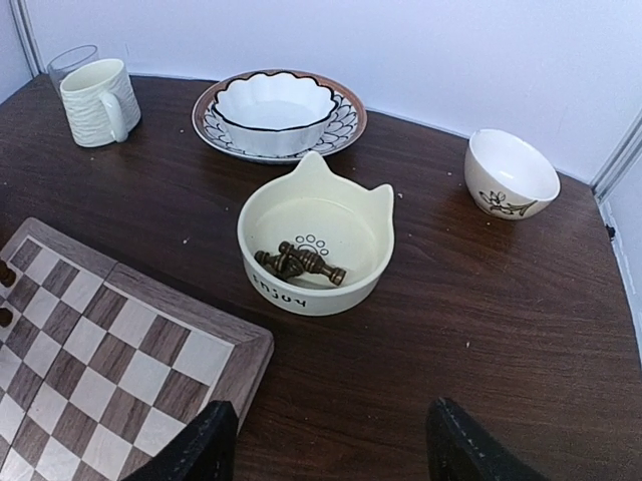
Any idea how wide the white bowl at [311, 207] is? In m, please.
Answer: about 0.13 meters
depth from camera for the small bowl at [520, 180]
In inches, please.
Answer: about 14 inches
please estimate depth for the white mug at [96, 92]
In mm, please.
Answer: about 310 millimeters
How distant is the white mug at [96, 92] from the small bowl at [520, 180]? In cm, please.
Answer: about 52 centimeters
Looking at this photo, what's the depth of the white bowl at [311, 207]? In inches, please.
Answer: about 13 inches
